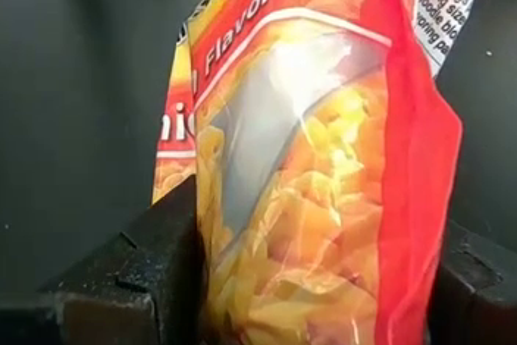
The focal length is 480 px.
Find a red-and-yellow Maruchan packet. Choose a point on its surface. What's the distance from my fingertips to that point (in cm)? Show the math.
Where the fingertips would meet: at (290, 203), depth ~ 10.9 cm
Red-and-yellow Maruchan packet: at (326, 22), depth ~ 7.7 cm
Ahead = object depth - fingertip depth = 7.7 - 10.9 = -3.2 cm
Right of the fingertips ~ 0.3 cm
Down from the fingertips ~ -3.4 cm
Total distance = sqrt(ahead**2 + right**2 + down**2) = sqrt((-3.2)**2 + 0.3**2 + (-3.4)**2) = 4.7 cm
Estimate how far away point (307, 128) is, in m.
0.072
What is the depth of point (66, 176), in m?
0.205
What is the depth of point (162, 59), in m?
0.266
